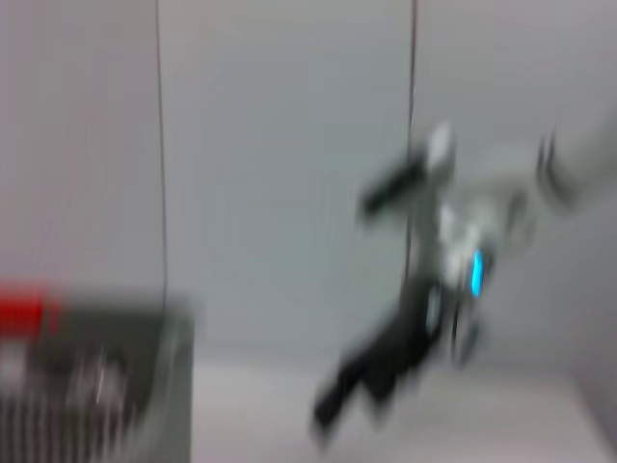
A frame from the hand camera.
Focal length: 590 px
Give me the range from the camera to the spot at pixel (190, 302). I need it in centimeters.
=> about 93cm
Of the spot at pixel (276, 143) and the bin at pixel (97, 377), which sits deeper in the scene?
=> the spot at pixel (276, 143)
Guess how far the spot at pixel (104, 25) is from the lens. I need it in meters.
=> about 0.88m
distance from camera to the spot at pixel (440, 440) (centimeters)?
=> about 71cm
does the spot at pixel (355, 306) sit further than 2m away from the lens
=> no
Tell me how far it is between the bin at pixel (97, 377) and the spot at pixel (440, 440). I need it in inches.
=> about 18in
